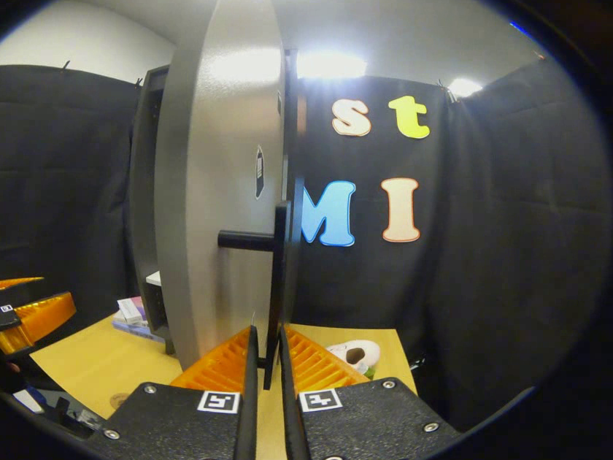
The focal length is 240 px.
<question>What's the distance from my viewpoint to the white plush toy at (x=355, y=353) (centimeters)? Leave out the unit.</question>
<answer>53.2</answer>
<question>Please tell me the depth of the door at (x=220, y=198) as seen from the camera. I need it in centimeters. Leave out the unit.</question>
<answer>11.1</answer>
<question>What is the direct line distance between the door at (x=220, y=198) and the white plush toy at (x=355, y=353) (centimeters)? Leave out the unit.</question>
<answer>60.5</answer>
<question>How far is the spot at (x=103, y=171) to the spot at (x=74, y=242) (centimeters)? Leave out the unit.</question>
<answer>40.1</answer>
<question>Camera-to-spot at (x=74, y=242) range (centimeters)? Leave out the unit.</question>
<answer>61.5</answer>
